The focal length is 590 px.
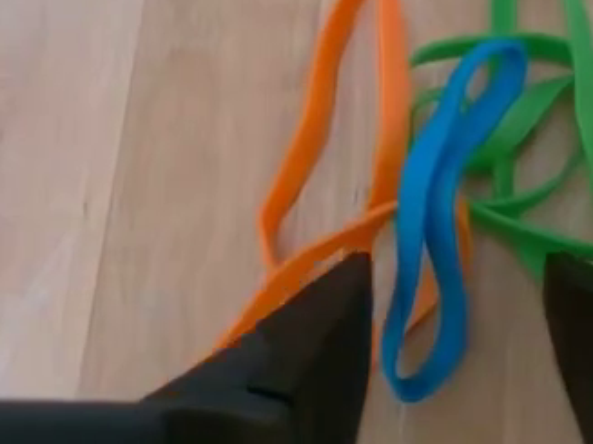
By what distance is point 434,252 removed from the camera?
0.110 meters

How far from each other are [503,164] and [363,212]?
0.100 ft

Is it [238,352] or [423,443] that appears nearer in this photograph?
[238,352]

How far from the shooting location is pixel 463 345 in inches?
4.60

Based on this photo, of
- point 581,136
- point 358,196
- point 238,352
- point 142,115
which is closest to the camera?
point 238,352

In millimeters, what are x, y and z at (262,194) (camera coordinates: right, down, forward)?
(-7, -6, 137)

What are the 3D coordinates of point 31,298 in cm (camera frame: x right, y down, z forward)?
(-6.0, 1.7, 15.1)

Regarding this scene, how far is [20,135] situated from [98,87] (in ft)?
0.076

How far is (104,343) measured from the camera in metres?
0.143

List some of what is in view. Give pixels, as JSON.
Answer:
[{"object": "rubber bands", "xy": [445, 165]}, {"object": "blue band", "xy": [443, 218]}]

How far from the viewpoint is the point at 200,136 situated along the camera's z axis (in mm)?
145

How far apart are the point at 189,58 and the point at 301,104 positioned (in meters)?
0.032

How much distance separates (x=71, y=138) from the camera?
0.513 feet

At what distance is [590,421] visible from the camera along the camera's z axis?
8.3 centimetres

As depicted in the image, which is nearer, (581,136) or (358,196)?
(581,136)

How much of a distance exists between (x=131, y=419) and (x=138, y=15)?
13.9 centimetres

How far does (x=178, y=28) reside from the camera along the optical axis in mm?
153

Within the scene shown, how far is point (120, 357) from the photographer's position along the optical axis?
0.463ft
